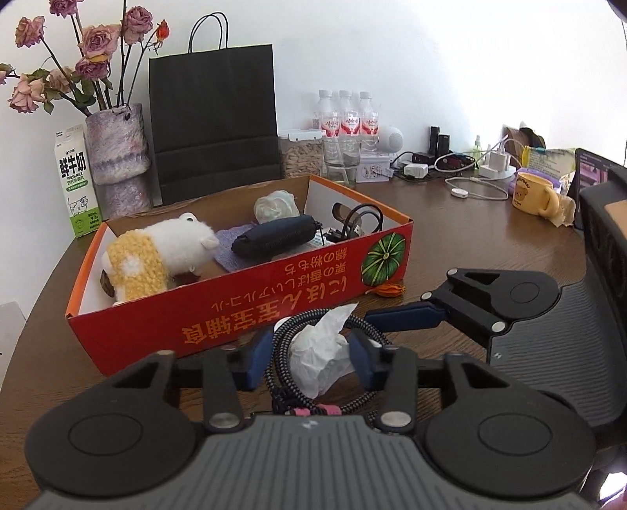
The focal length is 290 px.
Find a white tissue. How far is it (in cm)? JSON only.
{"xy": [318, 351], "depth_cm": 15.2}
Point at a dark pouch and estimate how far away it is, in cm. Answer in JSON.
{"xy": [273, 238], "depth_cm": 26.7}
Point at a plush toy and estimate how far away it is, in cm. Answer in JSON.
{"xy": [140, 263], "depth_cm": 22.9}
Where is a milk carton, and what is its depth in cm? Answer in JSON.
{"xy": [70, 151], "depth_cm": 40.6}
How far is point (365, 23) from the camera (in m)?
0.60
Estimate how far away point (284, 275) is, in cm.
23.4
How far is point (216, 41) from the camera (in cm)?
48.6
